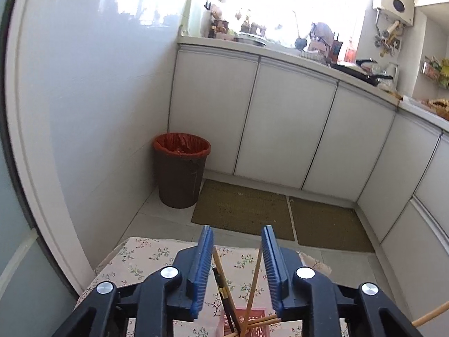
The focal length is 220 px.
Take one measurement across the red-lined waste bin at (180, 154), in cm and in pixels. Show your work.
Real size: about 36.7 cm
Edge pixels: (181, 133), (181, 208)
Size in the image = 208 - 133 = 75 px
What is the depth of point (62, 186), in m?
0.38
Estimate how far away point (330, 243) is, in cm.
98.8
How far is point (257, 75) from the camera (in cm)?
91.8
